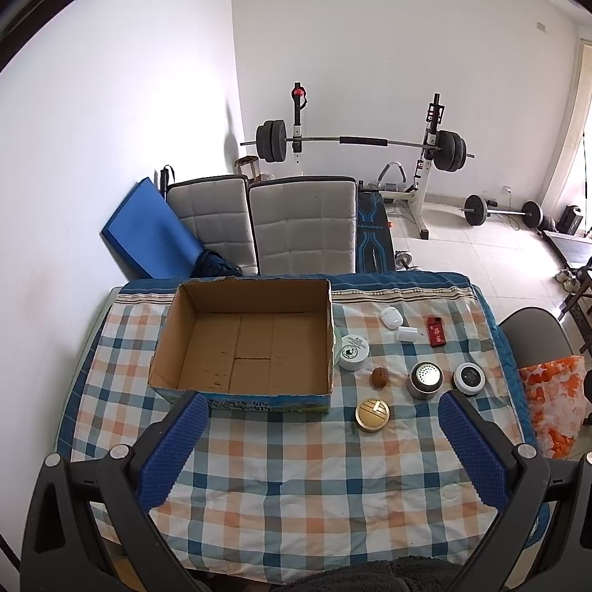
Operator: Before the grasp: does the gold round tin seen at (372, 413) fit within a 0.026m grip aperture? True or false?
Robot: false
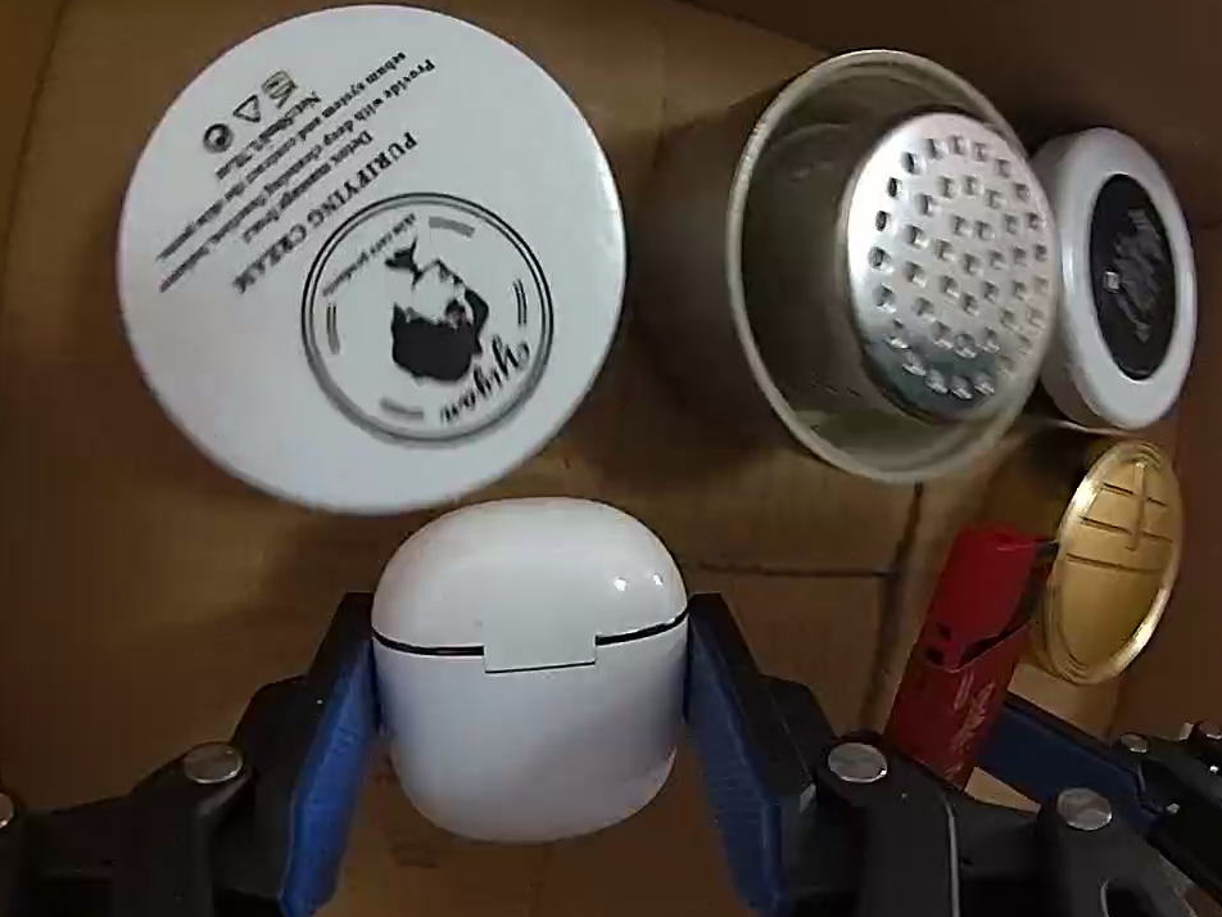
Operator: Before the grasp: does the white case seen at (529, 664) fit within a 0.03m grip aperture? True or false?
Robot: false
